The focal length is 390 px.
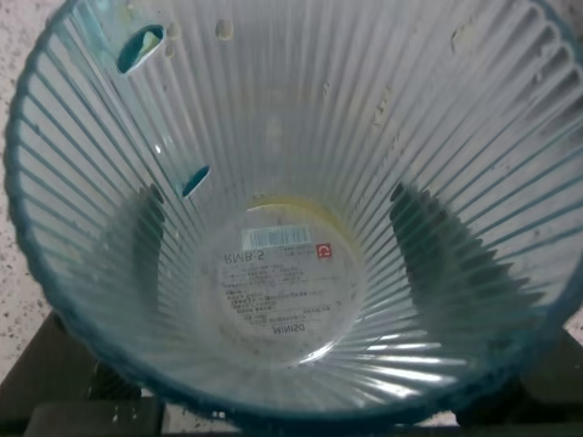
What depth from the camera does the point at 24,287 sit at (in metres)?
0.19

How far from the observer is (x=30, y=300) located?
18.9 centimetres

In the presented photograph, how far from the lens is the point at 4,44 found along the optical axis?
0.693ft

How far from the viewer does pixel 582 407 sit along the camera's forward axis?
70 mm

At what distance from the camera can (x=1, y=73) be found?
209 millimetres

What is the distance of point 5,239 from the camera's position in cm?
19.4

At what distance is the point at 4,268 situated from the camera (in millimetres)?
192

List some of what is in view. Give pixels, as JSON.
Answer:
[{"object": "cup", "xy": [298, 208]}]
